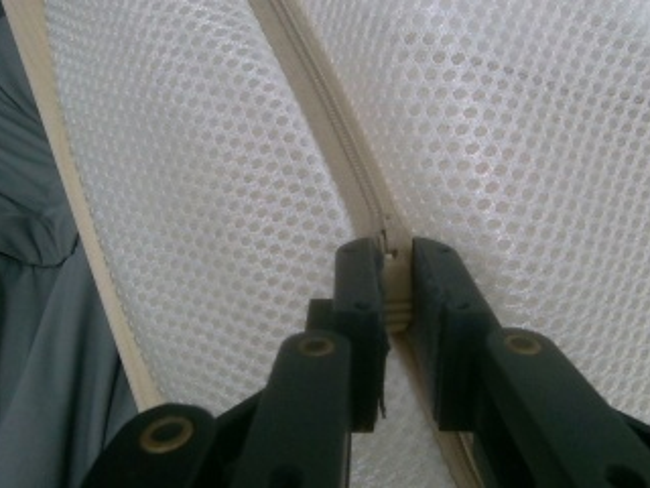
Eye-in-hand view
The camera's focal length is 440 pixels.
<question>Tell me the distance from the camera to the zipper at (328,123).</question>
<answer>106 mm</answer>
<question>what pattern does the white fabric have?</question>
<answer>It has a mesh pattern of small rounded holes in rows.</answer>
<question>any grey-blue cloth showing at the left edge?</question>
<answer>Yes, there is.</answer>
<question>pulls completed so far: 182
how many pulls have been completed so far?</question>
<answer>182 pulls have been completed so far.</answer>
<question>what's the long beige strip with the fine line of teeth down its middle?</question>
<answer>A zipper</answer>
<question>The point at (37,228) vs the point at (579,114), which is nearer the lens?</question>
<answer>the point at (579,114)</answer>
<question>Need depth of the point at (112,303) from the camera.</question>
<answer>149 mm</answer>
